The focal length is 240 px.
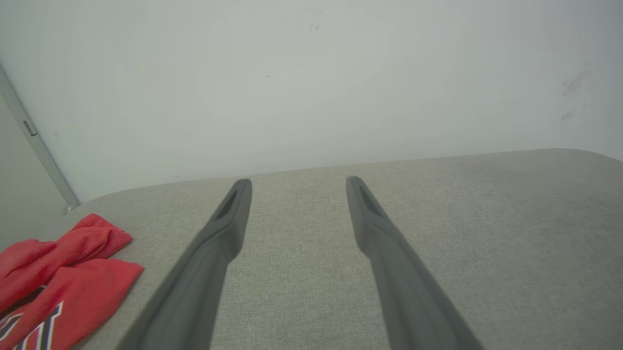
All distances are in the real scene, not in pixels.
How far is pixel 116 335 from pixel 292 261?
0.167m

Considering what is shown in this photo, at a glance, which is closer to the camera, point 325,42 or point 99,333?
point 99,333

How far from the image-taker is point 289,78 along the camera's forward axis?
53.6 centimetres

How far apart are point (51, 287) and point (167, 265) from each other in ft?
0.316

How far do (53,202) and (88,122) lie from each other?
224mm

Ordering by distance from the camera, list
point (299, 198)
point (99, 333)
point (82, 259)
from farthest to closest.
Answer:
point (299, 198), point (82, 259), point (99, 333)

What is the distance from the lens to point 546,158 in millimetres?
459

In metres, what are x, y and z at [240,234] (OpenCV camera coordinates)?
(-0.025, 0.024, 0.086)

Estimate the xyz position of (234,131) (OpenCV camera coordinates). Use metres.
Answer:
(-0.181, -0.088, 0.574)

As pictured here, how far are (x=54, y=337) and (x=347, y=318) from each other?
9.33 inches

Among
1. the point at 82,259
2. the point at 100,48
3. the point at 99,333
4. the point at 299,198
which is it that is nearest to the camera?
the point at 99,333

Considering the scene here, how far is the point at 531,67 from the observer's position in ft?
1.916

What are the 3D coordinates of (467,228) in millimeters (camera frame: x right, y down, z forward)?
(189, 74, 283)

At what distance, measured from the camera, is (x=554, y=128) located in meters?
0.670

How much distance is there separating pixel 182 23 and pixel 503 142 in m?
0.866

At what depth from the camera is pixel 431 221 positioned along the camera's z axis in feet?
0.979

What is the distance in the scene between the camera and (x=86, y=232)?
10.31 inches

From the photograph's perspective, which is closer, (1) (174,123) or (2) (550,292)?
(2) (550,292)

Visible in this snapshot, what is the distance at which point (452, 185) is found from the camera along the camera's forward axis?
37.2cm

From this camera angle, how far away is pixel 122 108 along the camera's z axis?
0.527 m

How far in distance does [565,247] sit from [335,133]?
45.2 cm

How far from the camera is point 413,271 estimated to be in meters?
0.062
